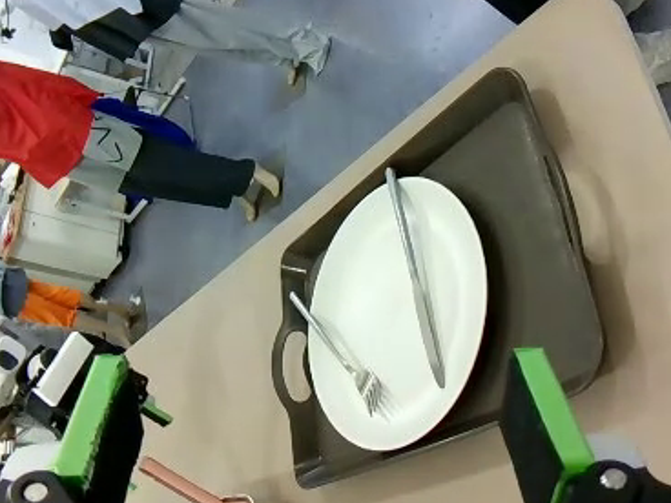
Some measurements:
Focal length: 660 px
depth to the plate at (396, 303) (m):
0.63
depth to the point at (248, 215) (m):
2.90
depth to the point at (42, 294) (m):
3.79
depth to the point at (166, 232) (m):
3.87
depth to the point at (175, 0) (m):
2.38
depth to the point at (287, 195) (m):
2.65
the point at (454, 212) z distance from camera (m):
0.57
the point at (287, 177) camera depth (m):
2.68
